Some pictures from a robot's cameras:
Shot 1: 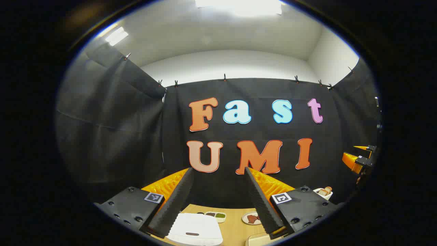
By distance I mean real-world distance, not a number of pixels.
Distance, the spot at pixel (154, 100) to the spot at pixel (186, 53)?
154.6 cm
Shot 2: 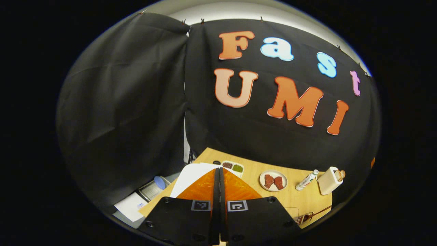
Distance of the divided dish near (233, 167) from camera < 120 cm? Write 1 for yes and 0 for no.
1
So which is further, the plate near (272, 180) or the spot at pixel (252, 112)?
the spot at pixel (252, 112)
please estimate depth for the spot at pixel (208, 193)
8.7 cm
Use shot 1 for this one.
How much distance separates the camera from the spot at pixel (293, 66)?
128.1 cm
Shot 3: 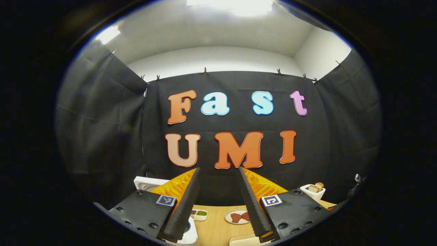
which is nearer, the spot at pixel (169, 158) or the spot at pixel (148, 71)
the spot at pixel (169, 158)
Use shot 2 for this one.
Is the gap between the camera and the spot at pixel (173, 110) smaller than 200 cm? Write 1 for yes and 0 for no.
1
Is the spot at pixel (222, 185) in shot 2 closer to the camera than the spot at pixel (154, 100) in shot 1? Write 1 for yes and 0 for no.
1
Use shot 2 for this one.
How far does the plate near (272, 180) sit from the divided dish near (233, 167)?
31.4 cm
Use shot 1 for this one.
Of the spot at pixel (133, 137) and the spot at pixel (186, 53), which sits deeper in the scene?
the spot at pixel (186, 53)
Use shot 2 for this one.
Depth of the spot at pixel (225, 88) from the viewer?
84.1 cm
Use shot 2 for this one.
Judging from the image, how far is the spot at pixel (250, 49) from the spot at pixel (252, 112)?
57.0 cm
